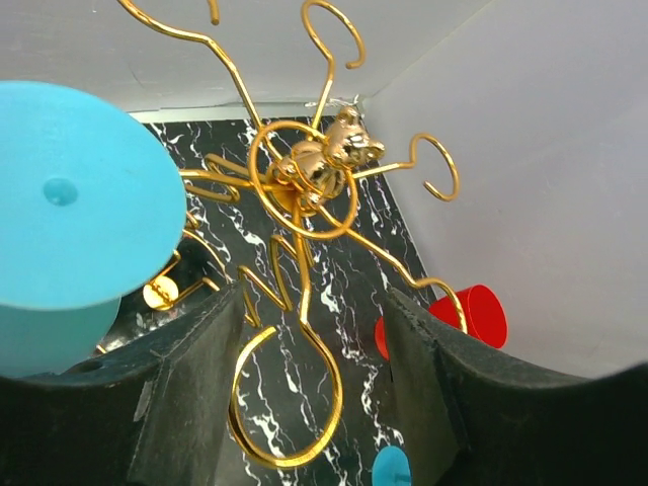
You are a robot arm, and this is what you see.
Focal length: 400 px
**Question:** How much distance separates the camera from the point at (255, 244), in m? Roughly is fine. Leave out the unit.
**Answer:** 0.52

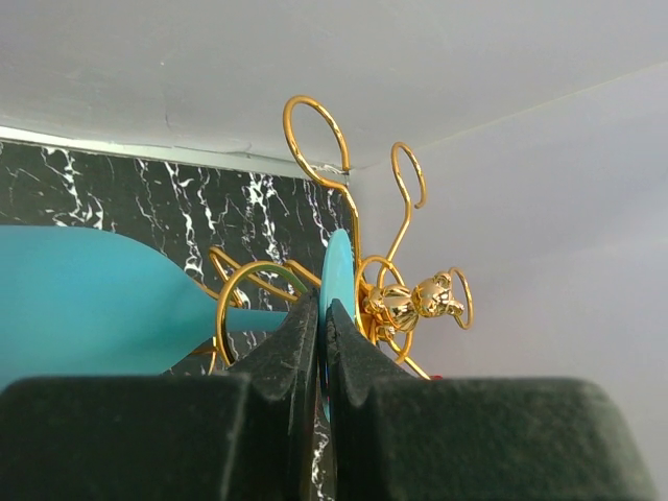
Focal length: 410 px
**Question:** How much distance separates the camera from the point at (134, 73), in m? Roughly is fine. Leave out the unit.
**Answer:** 0.36

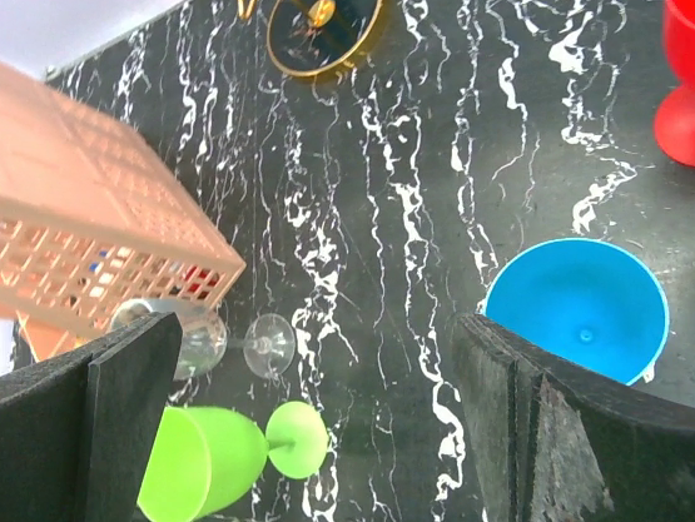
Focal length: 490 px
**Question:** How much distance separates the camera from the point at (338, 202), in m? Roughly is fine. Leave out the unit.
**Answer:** 0.53

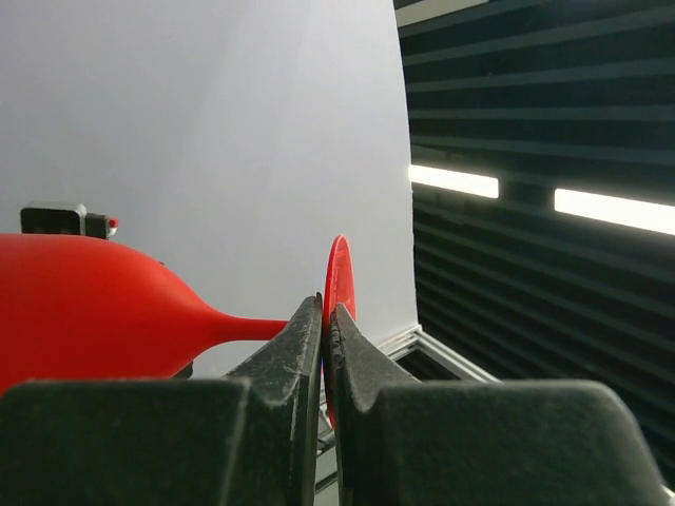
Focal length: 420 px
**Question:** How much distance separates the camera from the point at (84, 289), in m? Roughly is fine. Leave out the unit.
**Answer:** 0.15

